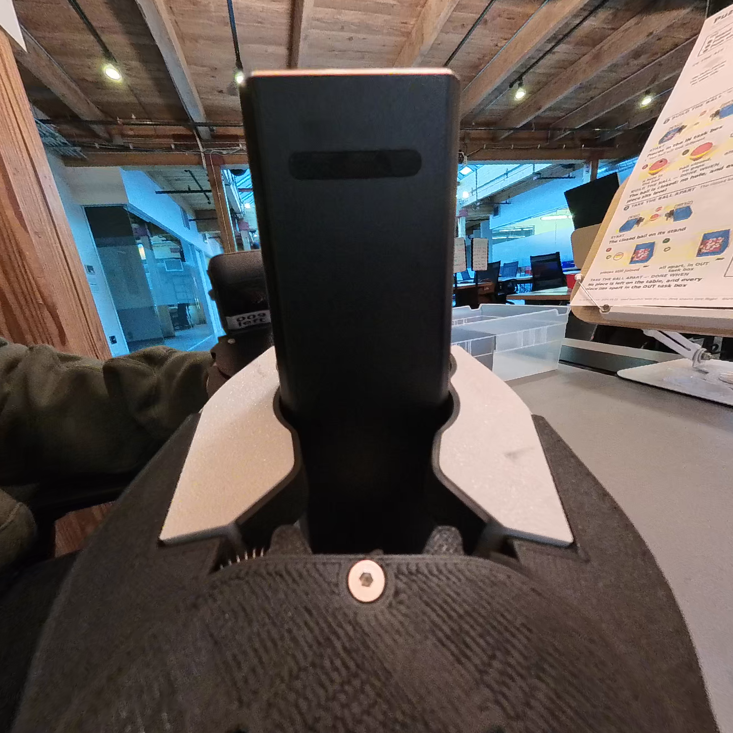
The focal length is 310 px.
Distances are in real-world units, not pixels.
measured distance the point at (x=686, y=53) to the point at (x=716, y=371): 657.4 cm.
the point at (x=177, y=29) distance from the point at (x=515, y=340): 458.0 cm.
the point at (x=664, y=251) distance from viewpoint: 36.2 cm.
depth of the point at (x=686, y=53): 399.8 cm.
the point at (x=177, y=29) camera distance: 298.0 cm.
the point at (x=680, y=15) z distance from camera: 313.2 cm.
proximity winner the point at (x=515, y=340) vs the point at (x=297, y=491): The point at (x=297, y=491).
